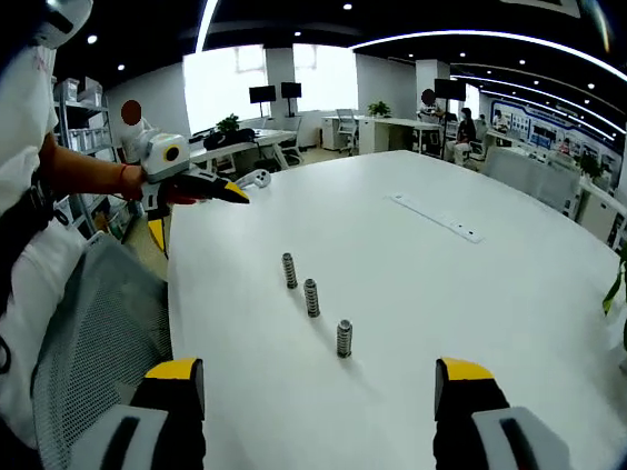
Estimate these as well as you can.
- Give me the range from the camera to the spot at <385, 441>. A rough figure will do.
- 15cm
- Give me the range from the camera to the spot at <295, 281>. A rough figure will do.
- 35cm
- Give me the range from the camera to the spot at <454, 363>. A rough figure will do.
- 8cm
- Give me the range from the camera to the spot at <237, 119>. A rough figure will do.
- 283cm
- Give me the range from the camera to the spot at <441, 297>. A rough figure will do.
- 30cm
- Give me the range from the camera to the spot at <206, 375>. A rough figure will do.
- 22cm
